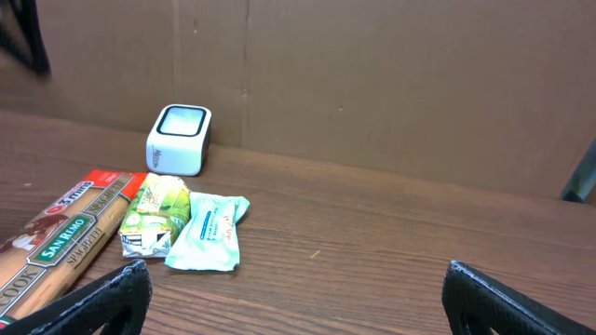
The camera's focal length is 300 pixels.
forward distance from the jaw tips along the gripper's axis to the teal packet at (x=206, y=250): 19 cm
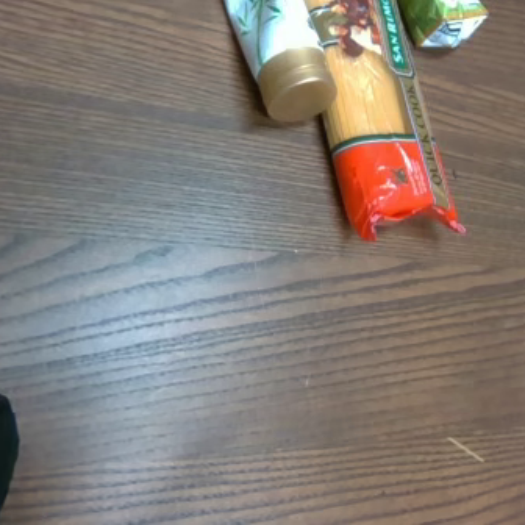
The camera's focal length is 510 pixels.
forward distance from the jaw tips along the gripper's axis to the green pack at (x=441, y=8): 36 cm
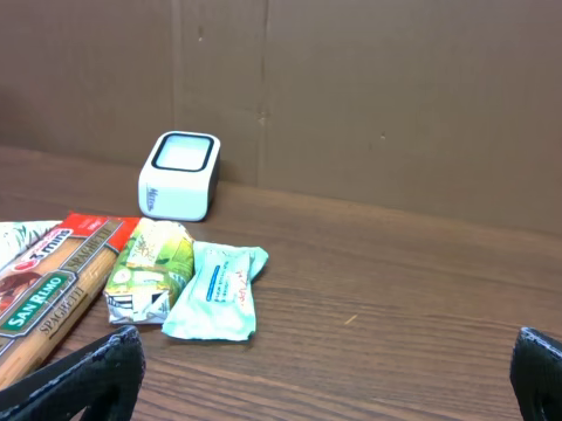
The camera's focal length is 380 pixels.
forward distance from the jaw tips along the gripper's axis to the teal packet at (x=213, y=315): 19 cm
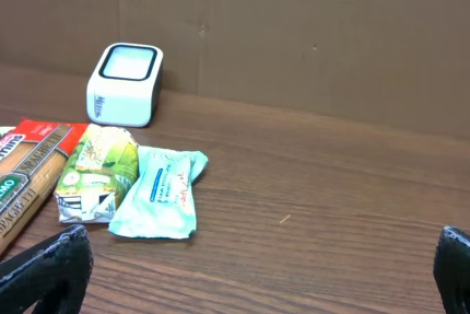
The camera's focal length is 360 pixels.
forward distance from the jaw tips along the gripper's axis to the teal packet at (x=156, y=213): 19 cm
